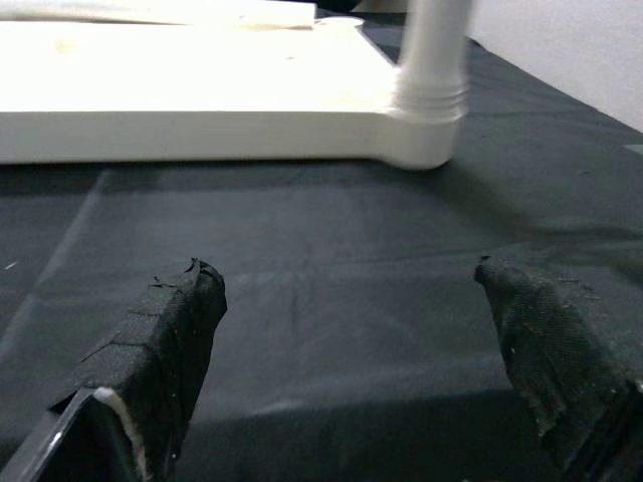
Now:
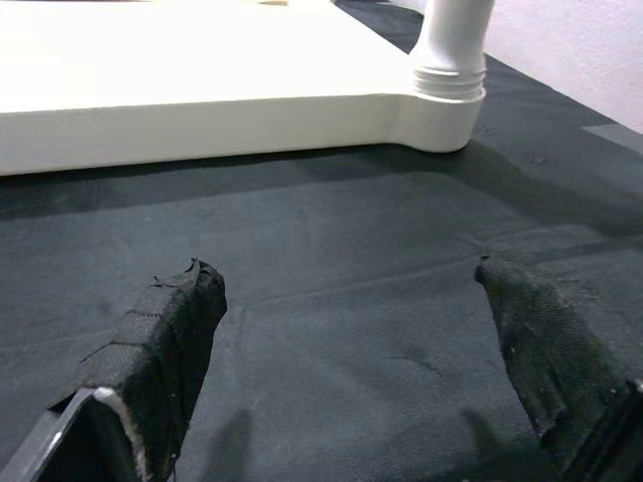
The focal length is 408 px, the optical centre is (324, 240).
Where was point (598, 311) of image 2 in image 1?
on the gripper
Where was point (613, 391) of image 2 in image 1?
on the gripper
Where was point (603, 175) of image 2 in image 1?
out of view
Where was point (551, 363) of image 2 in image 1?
on the gripper
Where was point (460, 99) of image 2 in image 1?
moved
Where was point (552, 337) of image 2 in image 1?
on the gripper
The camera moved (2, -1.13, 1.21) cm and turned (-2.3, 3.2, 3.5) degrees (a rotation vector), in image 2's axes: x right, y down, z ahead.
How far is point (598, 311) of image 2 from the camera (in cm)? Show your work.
Same point in image 1: it moves with the camera, so can't triangulate
Depth by eye ≈ 7.2 cm
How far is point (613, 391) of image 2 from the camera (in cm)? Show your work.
Same point in image 1: it moves with the camera, so can't triangulate
Depth by eye ≈ 6.2 cm
